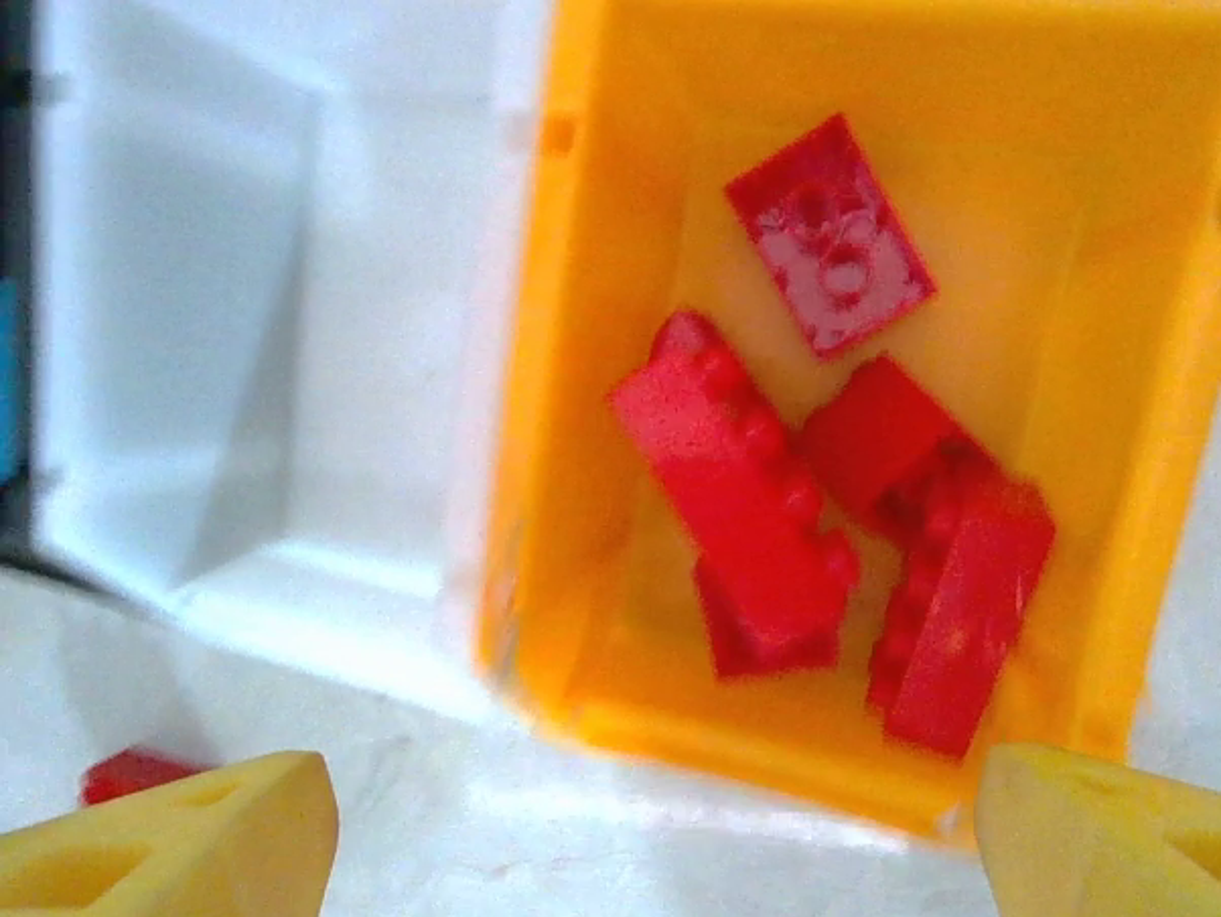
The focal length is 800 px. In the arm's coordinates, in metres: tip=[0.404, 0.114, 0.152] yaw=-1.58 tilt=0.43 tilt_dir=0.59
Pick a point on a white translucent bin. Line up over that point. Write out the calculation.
White translucent bin: at (280, 181)
Going straight down, the gripper lands at: (741, 619)
Error right in the image: about -0.150 m
Error up in the image: about 0.115 m
Image right, in the arm's axes = (cos(yaw), sin(yaw)) = (cos(-1.58), sin(-1.58)) = (-0.009, -1.000)
Image up, in the arm's axes = (-sin(yaw), cos(yaw)) = (1.000, -0.009)
Move = error right * image right + error up * image up = -0.150 * (-0.009, -1.000) + 0.115 * (1.000, -0.009) = (0.116, 0.149) m
Target = tip + move = (0.404, 0.114) + (0.116, 0.149) = (0.520, 0.263) m
Length of the move = sqrt(0.116^2 + 0.149^2) = 0.189 m
Already lined up (within 0.02 m)? 0.189 >= 0.02, so no
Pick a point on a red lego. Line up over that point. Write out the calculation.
Red lego: at (814, 207)
Going straight down, the gripper lands at: (741, 619)
Error right in the image: about 0.012 m
Error up in the image: about 0.090 m
Image right, in the arm's axes = (cos(yaw), sin(yaw)) = (cos(-1.58), sin(-1.58)) = (-0.009, -1.000)
Image up, in the arm's axes = (-sin(yaw), cos(yaw)) = (1.000, -0.009)
Move = error right * image right + error up * image up = 0.012 * (-0.009, -1.000) + 0.090 * (1.000, -0.009) = (0.090, -0.013) m
Target = tip + move = (0.404, 0.114) + (0.090, -0.013) = (0.494, 0.101) m
Length of the move = sqrt(0.090^2 + (-0.013)^2) = 0.091 m
Already lined up (within 0.02 m)? 0.091 >= 0.02, so no
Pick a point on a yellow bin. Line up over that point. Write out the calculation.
Yellow bin: at (1080, 161)
Going straight down, the gripper lands at: (741, 619)
Error right in the image: about 0.070 m
Error up in the image: about 0.098 m
Image right, in the arm's axes = (cos(yaw), sin(yaw)) = (cos(-1.58), sin(-1.58)) = (-0.009, -1.000)
Image up, in the arm's axes = (-sin(yaw), cos(yaw)) = (1.000, -0.009)
Move = error right * image right + error up * image up = 0.070 * (-0.009, -1.000) + 0.098 * (1.000, -0.009) = (0.097, -0.071) m
Target = tip + move = (0.404, 0.114) + (0.097, -0.071) = (0.501, 0.043) m
Length of the move = sqrt(0.097^2 + (-0.071)^2) = 0.120 m
Already lined up (within 0.02 m)? 0.120 >= 0.02, so no
